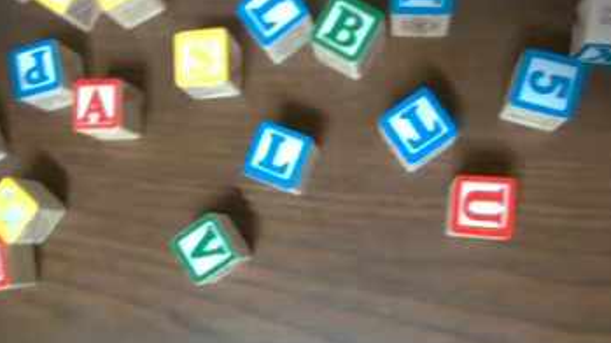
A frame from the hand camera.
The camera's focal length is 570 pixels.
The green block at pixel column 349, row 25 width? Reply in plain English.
Something like 3.0 cm.
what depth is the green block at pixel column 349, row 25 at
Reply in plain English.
I'd estimate 29.7 cm.
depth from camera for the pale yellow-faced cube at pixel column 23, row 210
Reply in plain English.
33.3 cm, roughly.
